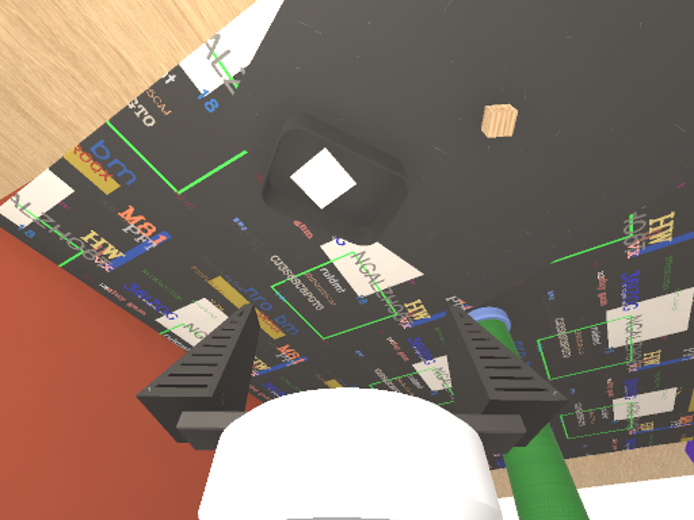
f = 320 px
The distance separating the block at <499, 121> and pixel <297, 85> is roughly 232 millimeters.
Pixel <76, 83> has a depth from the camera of 972 millimeters.
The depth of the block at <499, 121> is 365 millimeters.
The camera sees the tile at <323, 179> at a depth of 438 millimeters.
